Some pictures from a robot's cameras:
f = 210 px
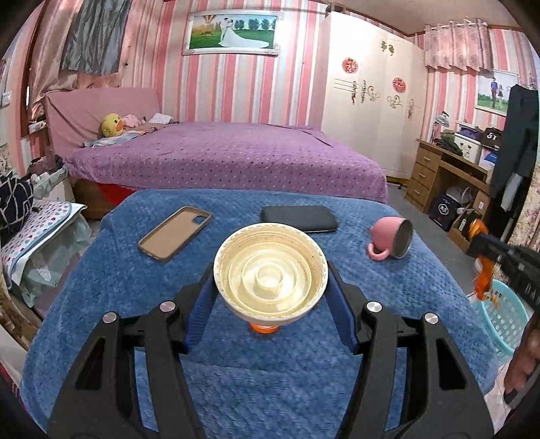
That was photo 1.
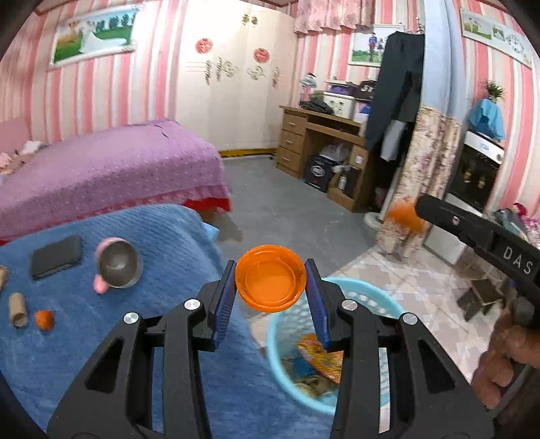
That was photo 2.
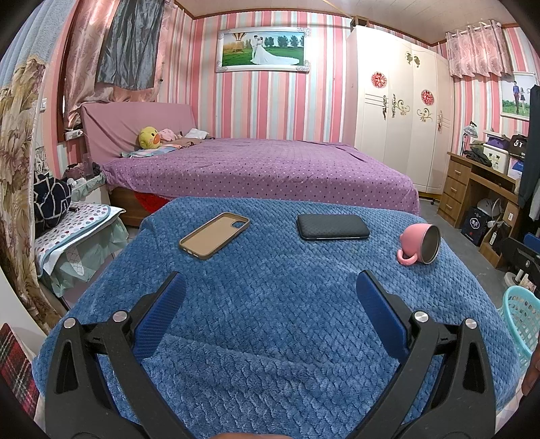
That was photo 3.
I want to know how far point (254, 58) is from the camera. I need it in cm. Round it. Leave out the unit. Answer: 234
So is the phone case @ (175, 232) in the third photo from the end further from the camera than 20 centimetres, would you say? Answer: yes
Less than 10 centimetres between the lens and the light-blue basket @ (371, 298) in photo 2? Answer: no
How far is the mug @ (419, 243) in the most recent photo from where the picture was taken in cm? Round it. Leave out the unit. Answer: 31
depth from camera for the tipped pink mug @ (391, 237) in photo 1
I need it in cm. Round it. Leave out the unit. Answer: 33
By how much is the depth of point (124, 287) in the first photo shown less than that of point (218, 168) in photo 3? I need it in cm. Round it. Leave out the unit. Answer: 86
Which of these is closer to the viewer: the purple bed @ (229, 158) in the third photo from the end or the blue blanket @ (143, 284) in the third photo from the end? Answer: blue blanket
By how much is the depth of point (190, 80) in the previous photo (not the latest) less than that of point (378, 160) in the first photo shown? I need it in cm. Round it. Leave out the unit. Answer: 63
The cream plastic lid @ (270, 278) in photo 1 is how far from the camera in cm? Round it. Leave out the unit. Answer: 11
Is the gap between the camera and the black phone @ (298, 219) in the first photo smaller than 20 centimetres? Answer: no
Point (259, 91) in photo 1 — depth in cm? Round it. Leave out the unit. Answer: 249
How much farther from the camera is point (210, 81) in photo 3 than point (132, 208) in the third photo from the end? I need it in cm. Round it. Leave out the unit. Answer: 213
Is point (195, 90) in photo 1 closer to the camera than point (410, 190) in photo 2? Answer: no
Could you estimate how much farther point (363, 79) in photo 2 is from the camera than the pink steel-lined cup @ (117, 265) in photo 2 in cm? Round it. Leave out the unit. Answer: 144
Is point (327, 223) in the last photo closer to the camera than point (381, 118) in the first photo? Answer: yes
